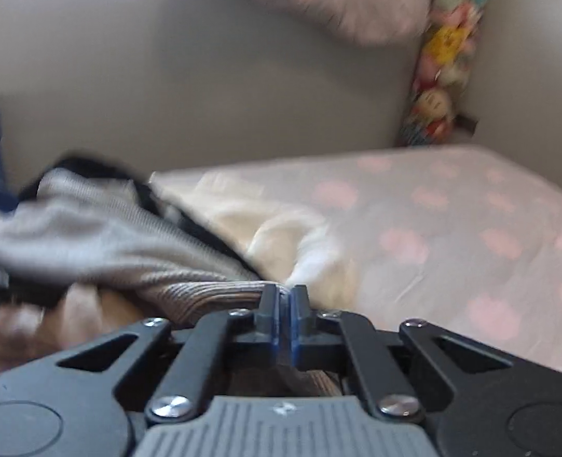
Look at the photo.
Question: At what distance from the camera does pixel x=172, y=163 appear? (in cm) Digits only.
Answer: 139.8

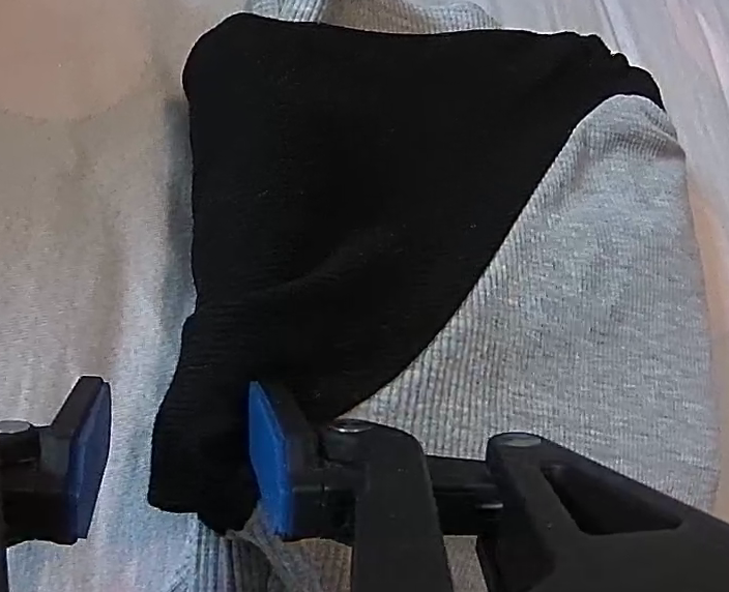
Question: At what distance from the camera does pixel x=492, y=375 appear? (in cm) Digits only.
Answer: 20.4

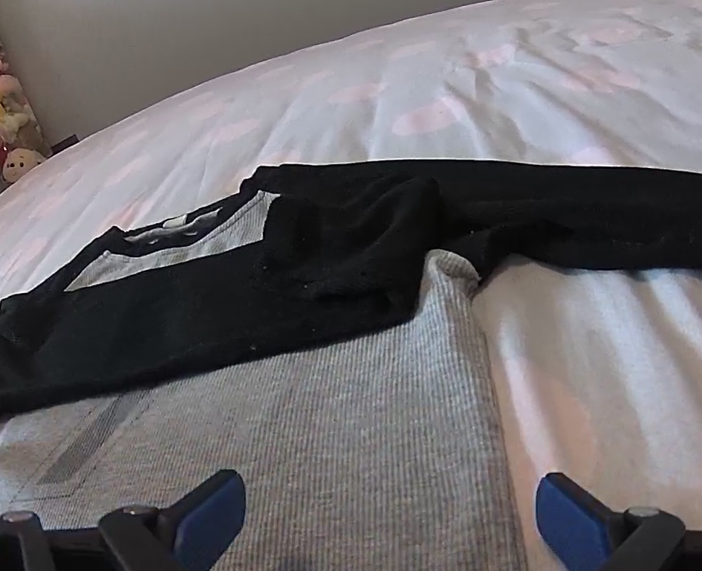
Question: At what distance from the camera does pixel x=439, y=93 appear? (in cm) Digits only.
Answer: 49.9

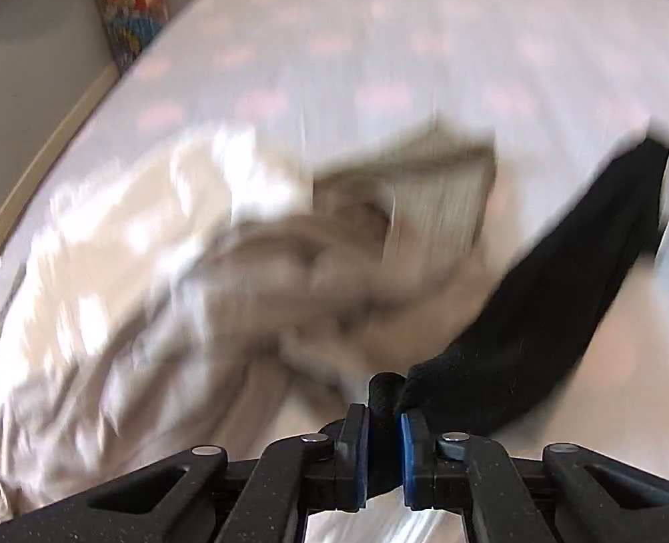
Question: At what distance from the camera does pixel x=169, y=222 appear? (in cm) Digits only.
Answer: 38.9

